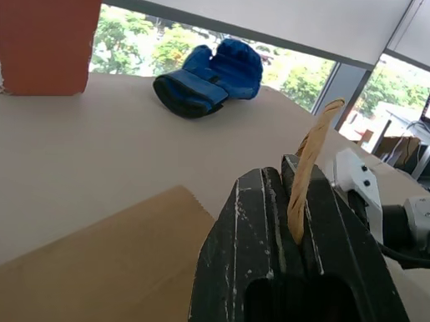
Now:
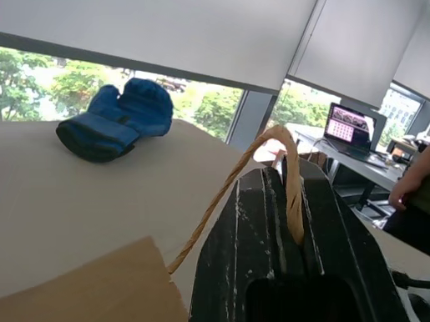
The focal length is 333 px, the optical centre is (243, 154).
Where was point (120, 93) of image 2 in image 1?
[213, 54]
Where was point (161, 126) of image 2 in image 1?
[249, 89]
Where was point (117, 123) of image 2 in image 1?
[208, 81]
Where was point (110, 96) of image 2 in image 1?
[203, 56]
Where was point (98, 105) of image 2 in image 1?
[192, 63]
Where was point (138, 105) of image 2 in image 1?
[229, 67]
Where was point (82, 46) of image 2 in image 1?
[181, 8]
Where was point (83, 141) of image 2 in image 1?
[176, 96]
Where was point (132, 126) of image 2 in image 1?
[222, 86]
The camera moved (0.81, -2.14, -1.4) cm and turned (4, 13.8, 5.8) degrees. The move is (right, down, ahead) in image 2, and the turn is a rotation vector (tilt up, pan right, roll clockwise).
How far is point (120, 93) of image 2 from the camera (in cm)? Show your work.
Same point in image 1: (213, 54)
Lens distortion: small
With the camera's turn undone = (213, 54) rotated by (-4, -13.8, -5.8) degrees = (121, 82)
Shift in y = 82 - 93 = -11 px
Pixels from centre = 82 - 154 = -72 px
Depth = (focal length · move down - pixels from centre · move ahead) / shift = (333 · (-2.14) - (-72) · (-1.4)) / (-11) = (-712.62 - 100.8) / (-11) = -813.42 / (-11) = 73.9 cm
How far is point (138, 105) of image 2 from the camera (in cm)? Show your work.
Same point in image 1: (229, 67)
Lens distortion: small
With the camera's turn undone = (229, 67) rotated by (-4, -13.8, -5.8) degrees = (139, 94)
Shift in y = 94 - 105 = -11 px
Pixels from centre = 94 - 154 = -60 px
Depth = (focal length · move down - pixels from centre · move ahead) / shift = (333 · (-2.14) - (-60) · (-1.4)) / (-11) = (-712.62 - 84) / (-11) = -796.62 / (-11) = 72.4 cm
